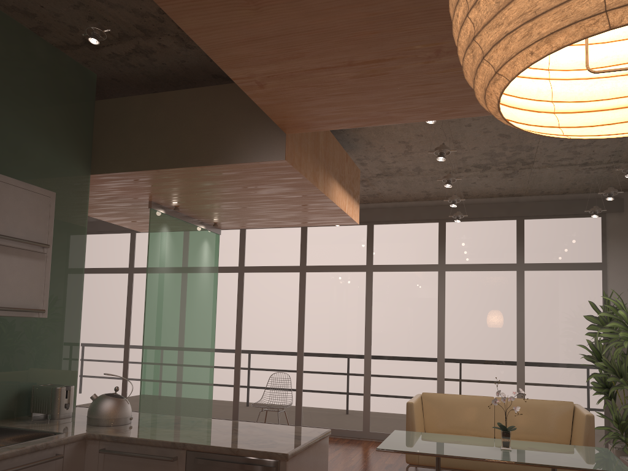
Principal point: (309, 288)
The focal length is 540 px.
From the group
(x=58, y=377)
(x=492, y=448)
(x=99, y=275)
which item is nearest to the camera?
(x=58, y=377)

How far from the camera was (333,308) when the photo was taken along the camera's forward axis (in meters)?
7.96

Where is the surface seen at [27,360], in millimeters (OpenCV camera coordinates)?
(-1830, 471, 3503)

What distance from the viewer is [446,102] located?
3.02m

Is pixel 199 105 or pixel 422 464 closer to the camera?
pixel 199 105

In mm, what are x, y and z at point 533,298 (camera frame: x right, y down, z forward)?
(2941, 143, 7114)

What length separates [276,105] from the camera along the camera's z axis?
10.3ft

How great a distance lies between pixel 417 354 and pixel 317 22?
581 centimetres

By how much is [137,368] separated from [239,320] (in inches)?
78.5

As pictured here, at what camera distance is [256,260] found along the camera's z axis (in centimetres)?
842

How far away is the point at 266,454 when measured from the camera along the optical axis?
2.67 metres

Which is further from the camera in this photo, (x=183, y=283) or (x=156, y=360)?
(x=183, y=283)

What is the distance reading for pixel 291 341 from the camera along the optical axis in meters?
8.12

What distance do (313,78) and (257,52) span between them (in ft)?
1.17

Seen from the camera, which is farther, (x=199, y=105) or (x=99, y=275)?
(x=99, y=275)

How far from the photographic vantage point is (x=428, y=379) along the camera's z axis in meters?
7.44

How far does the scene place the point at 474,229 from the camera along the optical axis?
7.43m

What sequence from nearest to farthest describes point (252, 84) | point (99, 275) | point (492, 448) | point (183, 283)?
point (252, 84) < point (492, 448) < point (183, 283) < point (99, 275)

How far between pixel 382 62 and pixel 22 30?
95.1 inches

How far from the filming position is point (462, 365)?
24.0 feet

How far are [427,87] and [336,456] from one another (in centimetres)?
486

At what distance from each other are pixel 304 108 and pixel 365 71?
0.56 metres

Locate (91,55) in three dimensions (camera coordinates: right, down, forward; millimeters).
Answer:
(-1548, -1645, 3828)
